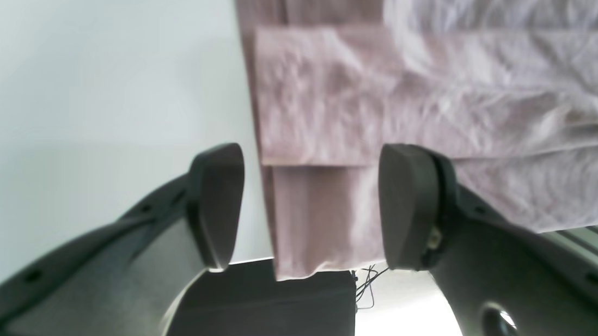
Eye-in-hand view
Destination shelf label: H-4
Q: Which lies at a shorter distance from the camera: the point located at (x=319, y=210) or point (x=132, y=287)?
A: Point (x=132, y=287).
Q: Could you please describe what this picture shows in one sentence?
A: A close-up view shows two dark gripper fingers in front of a folded, pinkish-grey piece of fabric, with a pale, plain surface to the left and a dark area below.
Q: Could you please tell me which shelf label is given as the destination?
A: Shelf H-4
Q: Please report the distance between the lens and point (x=341, y=154).
A: 16.0 cm.
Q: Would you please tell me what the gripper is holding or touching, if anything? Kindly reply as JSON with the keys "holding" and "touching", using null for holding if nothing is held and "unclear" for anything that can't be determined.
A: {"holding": null, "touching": "unclear"}
